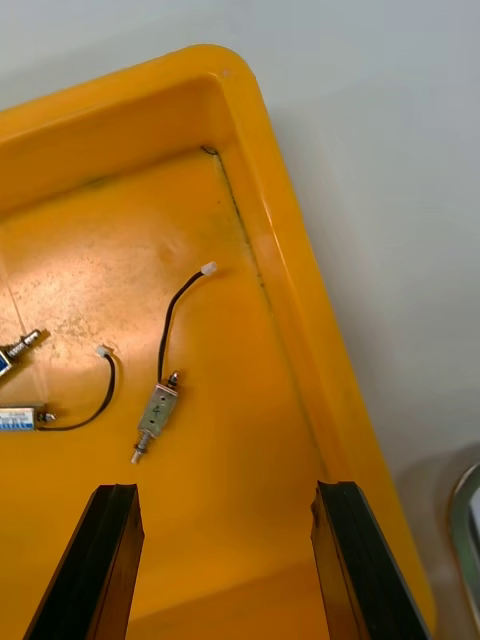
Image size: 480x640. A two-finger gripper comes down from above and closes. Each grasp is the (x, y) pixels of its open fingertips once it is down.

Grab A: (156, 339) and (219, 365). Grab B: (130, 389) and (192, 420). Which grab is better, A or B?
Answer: B

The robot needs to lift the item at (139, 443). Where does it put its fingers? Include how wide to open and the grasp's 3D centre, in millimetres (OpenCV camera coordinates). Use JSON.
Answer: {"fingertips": [[126, 409], [180, 435]], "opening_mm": 36, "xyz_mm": [-47, 69, 241]}

